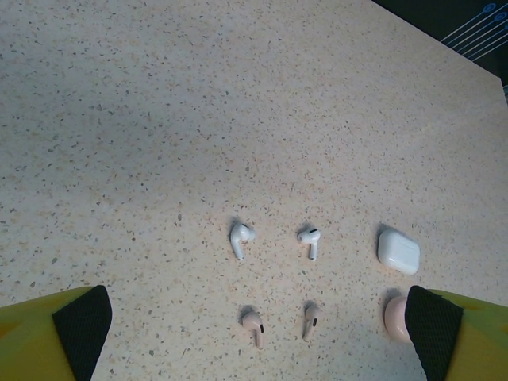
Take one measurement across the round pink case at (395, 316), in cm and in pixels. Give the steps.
Physical size ≈ 4.5 cm
Edge pixels: (394, 298), (398, 341)
Size in pixels = sqrt((398 - 394)^2 + (341 - 298)^2) = 43 px
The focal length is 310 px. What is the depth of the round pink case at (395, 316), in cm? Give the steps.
Distance = focal length * physical size / size in pixels = 310 * 4.5 / 43 = 32.4 cm
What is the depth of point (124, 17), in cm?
28.9
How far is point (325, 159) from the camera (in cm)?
36.6
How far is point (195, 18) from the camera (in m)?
0.33
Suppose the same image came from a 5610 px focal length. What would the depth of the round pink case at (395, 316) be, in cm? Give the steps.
Distance = focal length * physical size / size in pixels = 5610 * 4.5 / 43 = 587.1 cm
